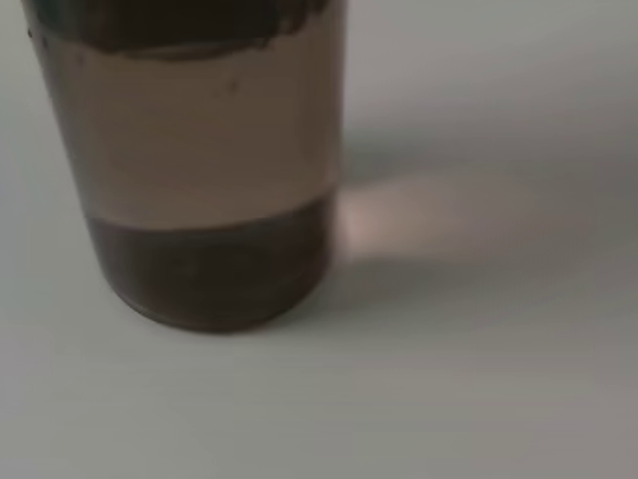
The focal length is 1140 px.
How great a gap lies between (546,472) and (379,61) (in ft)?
0.532

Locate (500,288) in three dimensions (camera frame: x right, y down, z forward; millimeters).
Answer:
(46, 13, 295)

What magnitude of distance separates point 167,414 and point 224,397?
0.045 ft

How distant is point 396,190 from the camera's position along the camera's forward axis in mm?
324

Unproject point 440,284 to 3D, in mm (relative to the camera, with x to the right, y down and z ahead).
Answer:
(31, 12, 295)

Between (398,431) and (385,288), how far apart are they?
0.153ft

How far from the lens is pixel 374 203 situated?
32.0 cm

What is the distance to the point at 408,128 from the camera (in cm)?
34.6

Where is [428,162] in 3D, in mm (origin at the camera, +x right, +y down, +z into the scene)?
(31, -22, 334)

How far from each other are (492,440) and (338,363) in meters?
0.040

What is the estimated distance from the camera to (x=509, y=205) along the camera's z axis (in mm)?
320

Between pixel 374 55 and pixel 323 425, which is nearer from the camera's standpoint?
pixel 323 425

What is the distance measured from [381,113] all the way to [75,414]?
14.0 centimetres

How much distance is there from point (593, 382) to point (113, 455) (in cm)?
11.3

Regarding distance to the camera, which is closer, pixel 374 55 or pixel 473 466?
pixel 473 466

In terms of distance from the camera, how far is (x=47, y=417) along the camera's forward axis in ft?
0.866

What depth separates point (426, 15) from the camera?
389 millimetres

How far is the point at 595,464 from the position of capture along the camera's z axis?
0.834ft

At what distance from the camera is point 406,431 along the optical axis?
259mm

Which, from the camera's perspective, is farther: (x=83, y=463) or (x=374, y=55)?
(x=374, y=55)

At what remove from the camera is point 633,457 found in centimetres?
25.6
